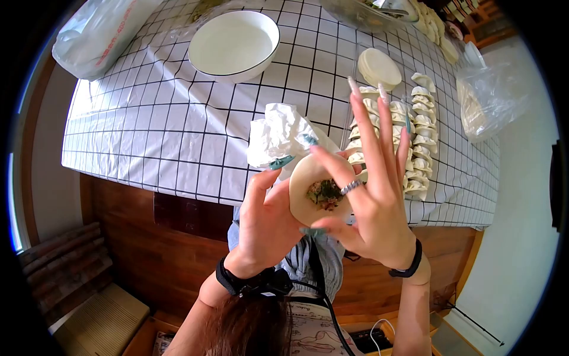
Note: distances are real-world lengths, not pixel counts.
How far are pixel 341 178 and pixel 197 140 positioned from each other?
0.220m

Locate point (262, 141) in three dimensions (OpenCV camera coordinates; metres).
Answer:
(-0.031, -0.057, 0.231)

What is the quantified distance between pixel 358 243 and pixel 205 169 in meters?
0.231

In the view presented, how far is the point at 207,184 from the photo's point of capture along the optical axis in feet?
0.853

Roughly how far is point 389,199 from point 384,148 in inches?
1.66

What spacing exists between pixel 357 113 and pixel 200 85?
0.252m

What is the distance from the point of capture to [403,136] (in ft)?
0.430

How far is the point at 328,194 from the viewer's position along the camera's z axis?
17.9cm

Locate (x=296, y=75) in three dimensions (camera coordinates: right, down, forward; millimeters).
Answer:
(16, -176, 253)

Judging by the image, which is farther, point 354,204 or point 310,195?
point 310,195

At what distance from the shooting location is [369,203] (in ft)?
0.431

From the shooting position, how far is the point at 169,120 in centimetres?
24.2

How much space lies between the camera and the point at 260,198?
0.490 ft

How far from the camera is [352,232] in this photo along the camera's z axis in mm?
144

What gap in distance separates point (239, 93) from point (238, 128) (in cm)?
5.8

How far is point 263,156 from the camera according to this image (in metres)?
0.228

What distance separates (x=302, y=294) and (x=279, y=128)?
0.319m

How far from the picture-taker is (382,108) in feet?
0.408

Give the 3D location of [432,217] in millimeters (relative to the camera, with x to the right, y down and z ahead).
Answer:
(325, 69, 303)
